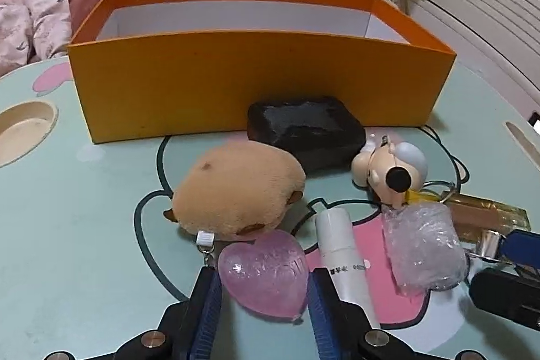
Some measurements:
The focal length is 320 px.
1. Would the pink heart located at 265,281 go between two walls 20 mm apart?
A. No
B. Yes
A
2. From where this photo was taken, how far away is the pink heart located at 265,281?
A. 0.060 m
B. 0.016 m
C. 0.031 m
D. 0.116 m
D
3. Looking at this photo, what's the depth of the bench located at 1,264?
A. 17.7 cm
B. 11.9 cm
B
